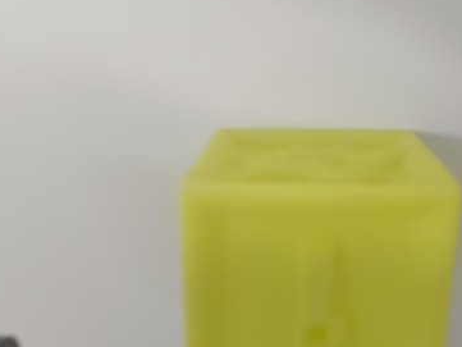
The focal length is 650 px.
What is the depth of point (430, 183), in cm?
13.2
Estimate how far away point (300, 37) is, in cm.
16.6
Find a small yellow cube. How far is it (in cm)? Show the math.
Location: (320, 231)
Endpoints: (186, 277), (449, 281)
Span in the image = sqrt((449 - 186)**2 + (281 - 277)**2) = 263 px
Real span ~ 5.4 cm
Depth = focal length * real span / span in the image = 650 * 5.4 / 263 = 13.3 cm
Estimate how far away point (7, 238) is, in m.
0.182
